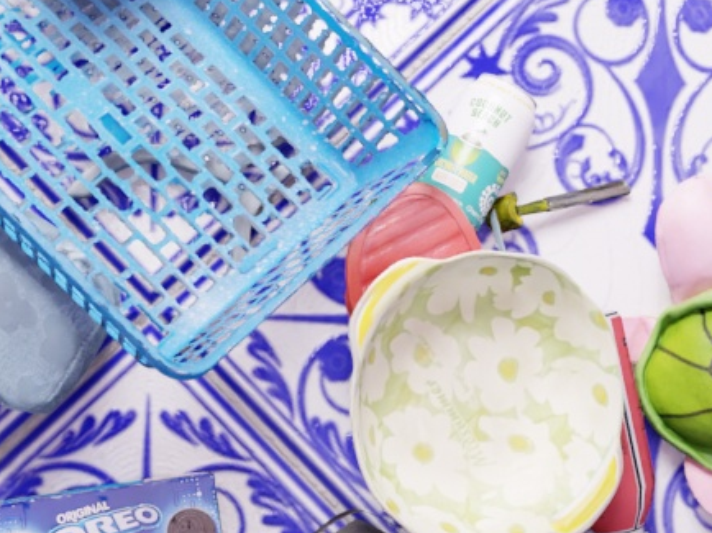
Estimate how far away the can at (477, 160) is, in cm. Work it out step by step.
Opposite edges: (513, 82), (450, 198)
Actual size across the view ≈ 8.8 cm
Size in the image = √((513 − 450)² + (198 − 82)²) = 132 px
Focal length ≈ 1510 px
Depth = focal length × actual size ÷ size in the image = 1510 × 8.8 ÷ 132 = 100.7 cm
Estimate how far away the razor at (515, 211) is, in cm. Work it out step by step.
Opposite edges: (487, 221), (629, 185)
Actual size across the view ≈ 10.2 cm
Size in the image = √((629 − 487)² + (221 − 185)²) = 146 px
Depth = focal length × actual size ÷ size in the image = 1510 × 10.2 ÷ 146 = 105.5 cm
